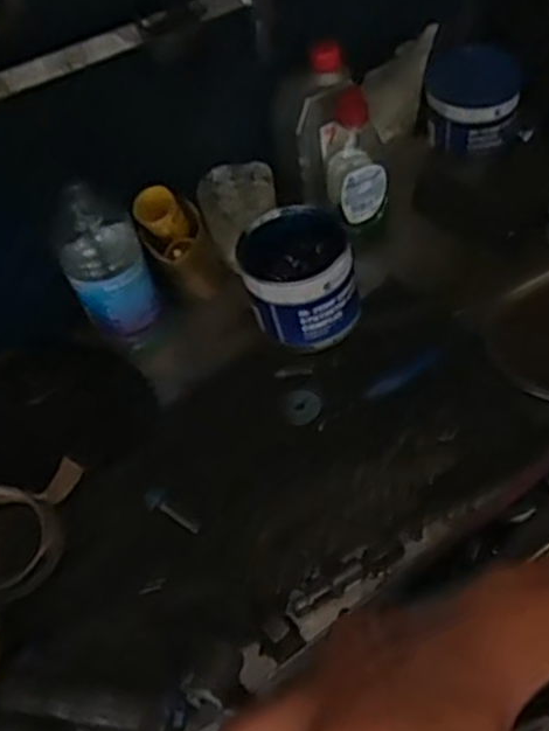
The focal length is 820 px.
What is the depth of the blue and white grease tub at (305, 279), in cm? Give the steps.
Endpoints: (300, 205), (299, 351)
Physical size ≈ 13.7 cm
Apparent size = √((300 − 299)² + (351 − 205)²) = 146 px
Distance = focal length × physical size ÷ apparent size = 820 × 13.7 ÷ 146 = 76.9 cm
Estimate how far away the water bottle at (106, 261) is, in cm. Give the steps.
Endpoints: (71, 183), (133, 339)
Physical size ≈ 15.2 cm
Apparent size = √((133 − 71)² + (339 − 183)²) = 168 px
Distance = focal length × physical size ÷ apparent size = 820 × 15.2 ÷ 168 = 74.2 cm
